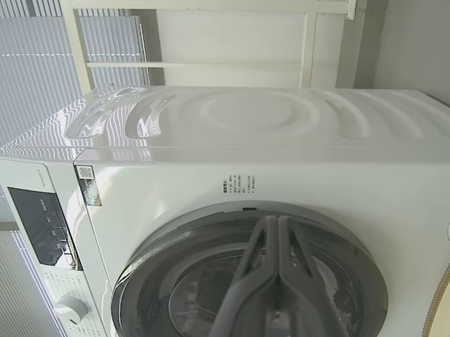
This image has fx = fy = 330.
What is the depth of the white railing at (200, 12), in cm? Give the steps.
True span: about 88.9 cm
Edges: (62, 12), (354, 12)
Span in pixels = 354 - 62 = 292 px
Distance from the camera = focal length * true span / span in pixels = 330 * 88.9 / 292 = 100.5 cm
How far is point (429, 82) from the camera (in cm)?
82.5
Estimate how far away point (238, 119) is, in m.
0.564
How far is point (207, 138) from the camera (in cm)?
49.7
